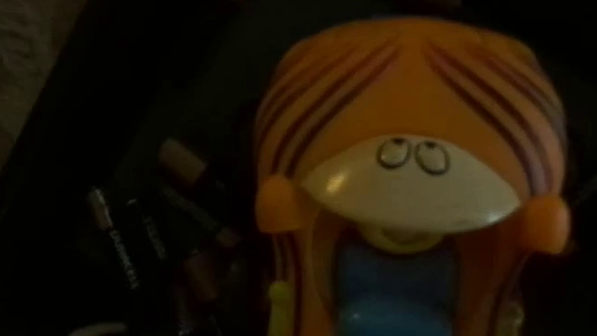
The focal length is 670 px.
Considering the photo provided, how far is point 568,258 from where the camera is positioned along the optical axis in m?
0.157

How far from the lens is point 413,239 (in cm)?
17.1

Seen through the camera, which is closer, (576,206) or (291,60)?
(291,60)

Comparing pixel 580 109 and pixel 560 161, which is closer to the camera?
pixel 560 161

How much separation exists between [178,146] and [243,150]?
2.3cm

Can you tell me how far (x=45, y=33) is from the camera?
0.751 feet

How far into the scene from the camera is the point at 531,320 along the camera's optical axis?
6.57 inches

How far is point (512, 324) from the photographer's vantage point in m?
0.172

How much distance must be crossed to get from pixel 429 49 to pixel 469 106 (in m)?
0.018

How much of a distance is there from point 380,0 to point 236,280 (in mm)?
101

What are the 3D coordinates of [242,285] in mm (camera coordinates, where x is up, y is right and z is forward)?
(-39, -19, 218)

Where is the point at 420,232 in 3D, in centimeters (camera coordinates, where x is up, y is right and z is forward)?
(-1.5, 2.7, 15.5)

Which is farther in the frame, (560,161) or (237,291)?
(237,291)

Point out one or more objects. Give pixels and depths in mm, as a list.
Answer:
- black box (58, 125): 185 mm
- car (413, 100): 163 mm

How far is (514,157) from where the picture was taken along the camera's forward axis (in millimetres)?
162

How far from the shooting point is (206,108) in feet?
0.738

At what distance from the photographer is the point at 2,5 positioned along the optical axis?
228 millimetres

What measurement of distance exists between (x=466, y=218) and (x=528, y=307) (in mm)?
33
